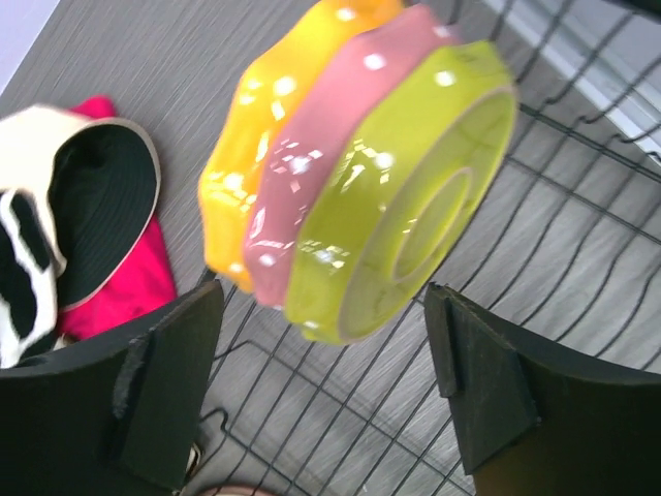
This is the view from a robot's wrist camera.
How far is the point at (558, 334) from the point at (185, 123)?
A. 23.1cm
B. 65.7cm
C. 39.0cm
C. 39.0cm

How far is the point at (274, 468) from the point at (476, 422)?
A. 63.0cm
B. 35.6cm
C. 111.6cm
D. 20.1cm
B. 35.6cm

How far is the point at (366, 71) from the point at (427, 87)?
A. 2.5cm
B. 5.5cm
A. 2.5cm

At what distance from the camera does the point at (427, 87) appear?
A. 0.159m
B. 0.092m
A. 0.159m

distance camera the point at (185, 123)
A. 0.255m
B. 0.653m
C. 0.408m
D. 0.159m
C. 0.408m

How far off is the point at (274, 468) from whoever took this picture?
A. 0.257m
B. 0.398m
B. 0.398m

